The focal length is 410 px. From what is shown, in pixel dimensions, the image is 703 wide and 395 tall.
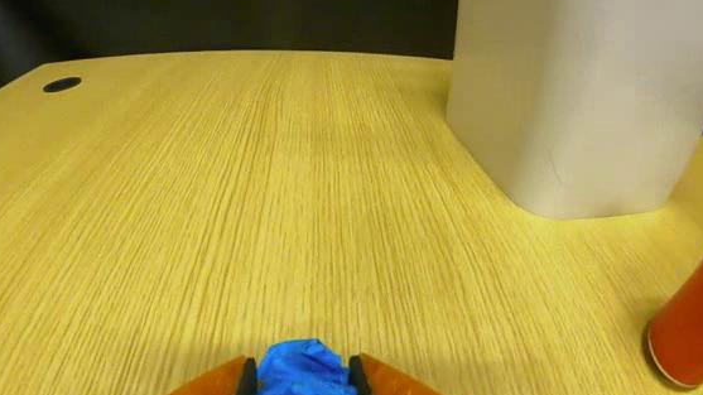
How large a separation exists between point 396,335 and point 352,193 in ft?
0.377

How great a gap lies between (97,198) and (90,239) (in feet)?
0.147

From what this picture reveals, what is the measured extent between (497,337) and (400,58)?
19.20 inches

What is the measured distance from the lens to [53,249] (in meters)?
0.178

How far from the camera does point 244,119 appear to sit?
33.9cm

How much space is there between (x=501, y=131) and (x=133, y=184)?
0.807 ft

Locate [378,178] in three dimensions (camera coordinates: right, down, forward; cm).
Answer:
(1.8, -1.4, 27.2)

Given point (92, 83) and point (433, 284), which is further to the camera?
point (92, 83)

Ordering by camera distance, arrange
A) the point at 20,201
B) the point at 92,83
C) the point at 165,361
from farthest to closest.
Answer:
1. the point at 92,83
2. the point at 20,201
3. the point at 165,361

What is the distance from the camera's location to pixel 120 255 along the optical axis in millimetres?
183

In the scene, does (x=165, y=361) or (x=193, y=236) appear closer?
(x=165, y=361)

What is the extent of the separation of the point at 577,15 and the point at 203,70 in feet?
1.413

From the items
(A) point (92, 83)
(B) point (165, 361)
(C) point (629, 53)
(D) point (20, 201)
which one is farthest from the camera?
(A) point (92, 83)

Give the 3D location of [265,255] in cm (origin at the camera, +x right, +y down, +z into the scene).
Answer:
(-4.3, 3.3, 19.7)

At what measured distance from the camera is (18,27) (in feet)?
1.456

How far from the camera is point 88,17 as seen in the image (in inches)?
18.35

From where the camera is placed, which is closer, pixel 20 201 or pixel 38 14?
pixel 20 201

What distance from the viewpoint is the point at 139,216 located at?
0.213m

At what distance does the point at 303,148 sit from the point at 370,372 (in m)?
0.210

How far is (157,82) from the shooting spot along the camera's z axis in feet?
1.369

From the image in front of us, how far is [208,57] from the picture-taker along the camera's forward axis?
0.505m

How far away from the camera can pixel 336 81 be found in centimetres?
44.5

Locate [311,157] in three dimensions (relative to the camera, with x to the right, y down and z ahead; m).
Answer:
(-0.029, -0.033, 0.290)
